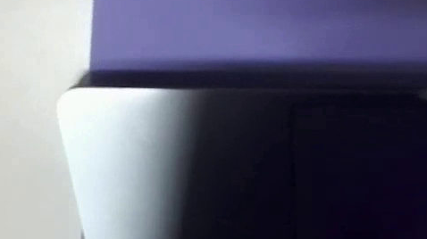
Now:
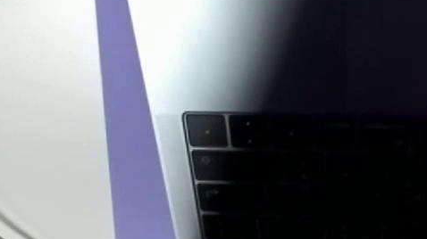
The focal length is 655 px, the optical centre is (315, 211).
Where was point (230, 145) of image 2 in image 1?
out of view
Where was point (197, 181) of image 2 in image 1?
out of view
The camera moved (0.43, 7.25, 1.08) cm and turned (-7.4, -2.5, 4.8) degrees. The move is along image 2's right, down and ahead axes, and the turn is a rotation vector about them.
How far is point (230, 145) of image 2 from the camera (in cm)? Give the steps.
Same point in image 1: out of view, so can't triangulate
Estimated depth ≈ 30.2 cm
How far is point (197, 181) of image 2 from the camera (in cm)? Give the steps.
Same point in image 1: out of view, so can't triangulate
Estimated depth ≈ 31.3 cm
